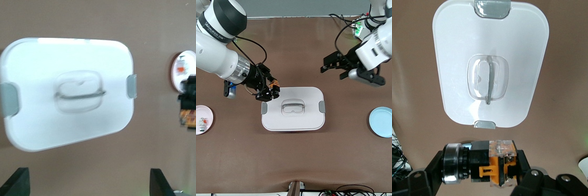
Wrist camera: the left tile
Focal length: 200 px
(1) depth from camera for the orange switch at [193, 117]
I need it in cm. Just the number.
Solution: 27.0
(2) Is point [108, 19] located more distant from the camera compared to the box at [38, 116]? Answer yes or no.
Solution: yes
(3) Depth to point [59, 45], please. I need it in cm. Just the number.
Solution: 44.1
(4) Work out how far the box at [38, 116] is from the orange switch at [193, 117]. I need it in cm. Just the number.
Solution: 30.3
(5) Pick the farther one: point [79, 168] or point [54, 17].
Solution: point [79, 168]
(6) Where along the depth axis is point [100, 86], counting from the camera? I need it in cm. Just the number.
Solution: 50.6
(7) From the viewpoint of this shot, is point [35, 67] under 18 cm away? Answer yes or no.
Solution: no
